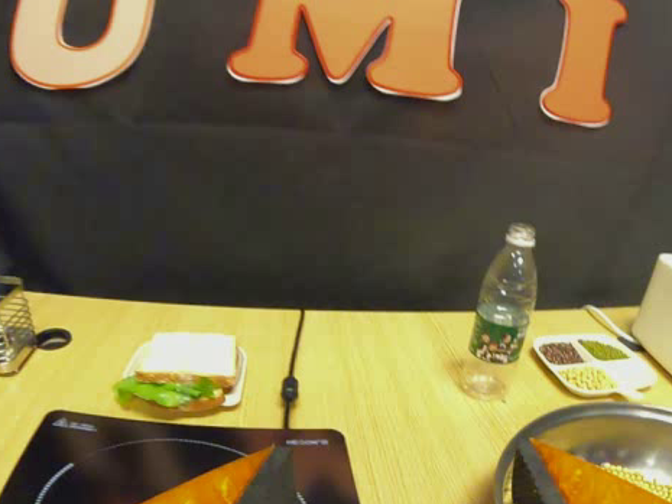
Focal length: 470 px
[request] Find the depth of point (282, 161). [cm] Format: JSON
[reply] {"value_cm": 66.6}
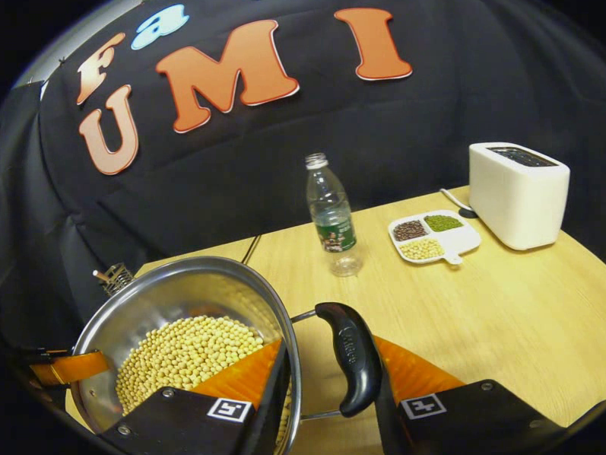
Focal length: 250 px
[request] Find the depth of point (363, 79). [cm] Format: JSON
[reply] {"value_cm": 50.8}
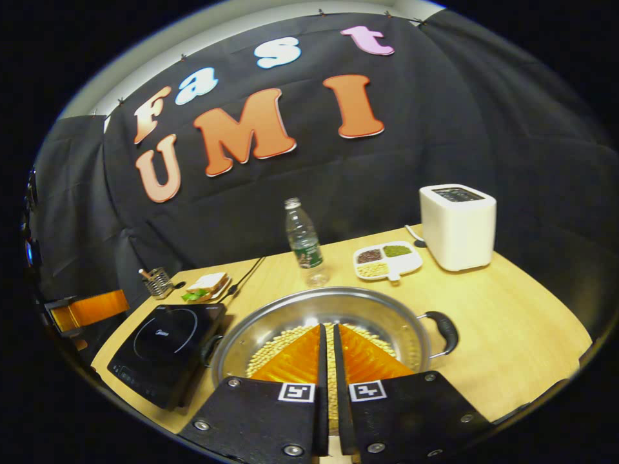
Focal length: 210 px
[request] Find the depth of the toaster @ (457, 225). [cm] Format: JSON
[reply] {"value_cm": 31.7}
